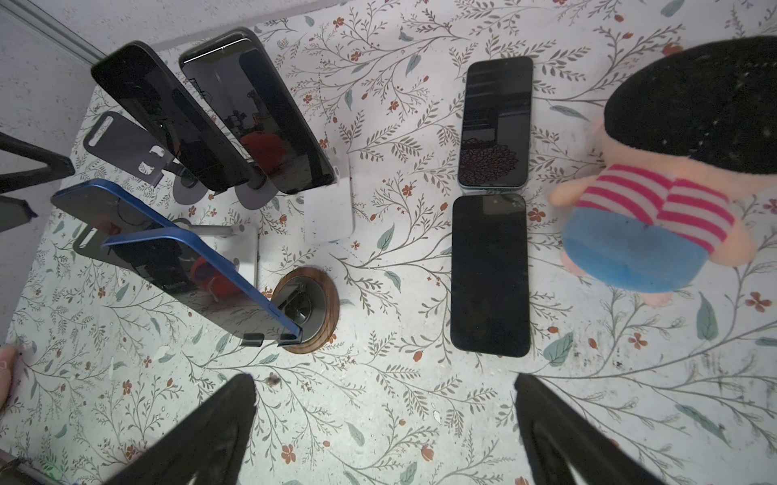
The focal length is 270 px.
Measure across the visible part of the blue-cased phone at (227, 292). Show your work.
True span ≈ 14.3 cm
Edges: (132, 233), (297, 336)
Apparent span = √((297 - 132)² + (336 - 233)²) = 195 px
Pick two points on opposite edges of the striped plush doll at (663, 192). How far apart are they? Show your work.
True span ≈ 17.9 cm
Edges: (663, 58), (663, 304)
Apparent span = 304 - 58 = 246 px
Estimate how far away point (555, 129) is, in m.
0.287
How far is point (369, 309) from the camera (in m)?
0.304
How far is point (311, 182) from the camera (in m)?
0.305
